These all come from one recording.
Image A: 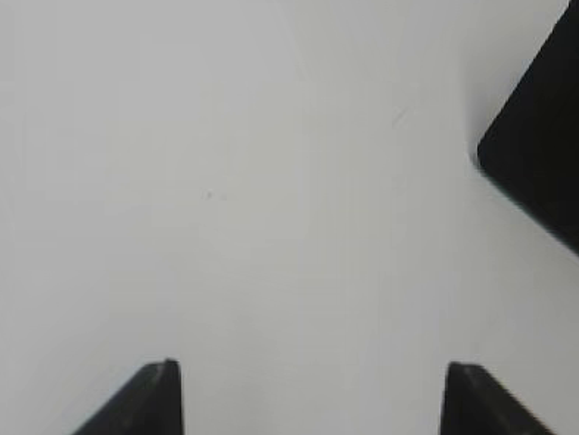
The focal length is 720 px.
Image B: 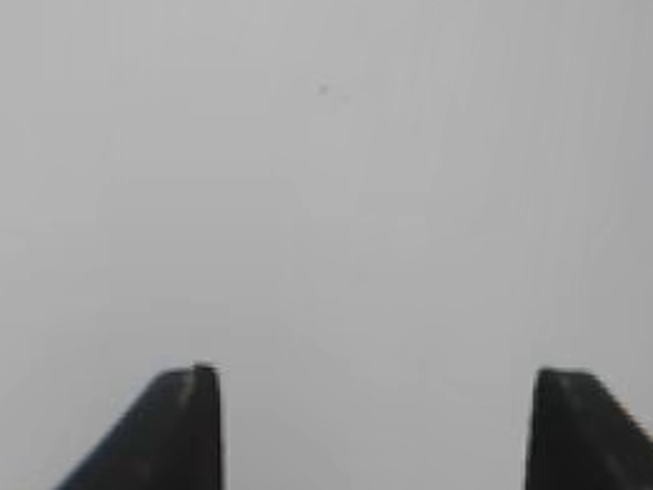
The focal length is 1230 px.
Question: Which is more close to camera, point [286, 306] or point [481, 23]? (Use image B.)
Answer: point [286, 306]

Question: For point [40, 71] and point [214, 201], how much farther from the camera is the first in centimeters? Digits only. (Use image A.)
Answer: 7.7

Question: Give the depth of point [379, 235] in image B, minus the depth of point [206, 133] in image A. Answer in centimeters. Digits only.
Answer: -8.0

